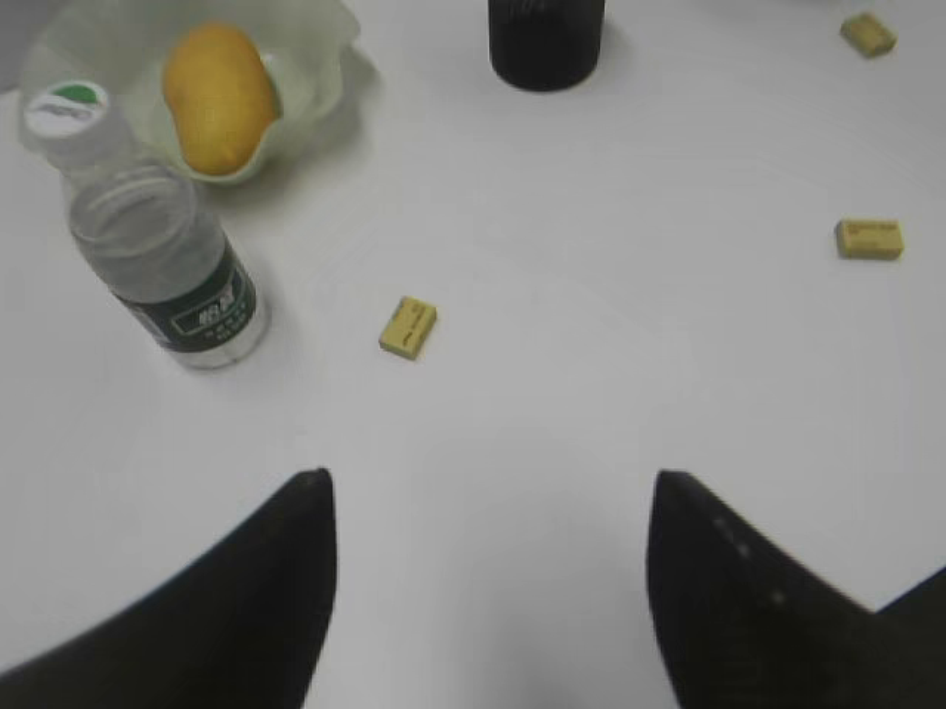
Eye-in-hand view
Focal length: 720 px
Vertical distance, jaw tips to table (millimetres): 236
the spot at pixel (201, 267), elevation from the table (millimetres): 81
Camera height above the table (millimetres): 358
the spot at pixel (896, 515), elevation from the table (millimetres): 0
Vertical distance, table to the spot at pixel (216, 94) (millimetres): 50
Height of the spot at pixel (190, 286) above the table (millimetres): 77
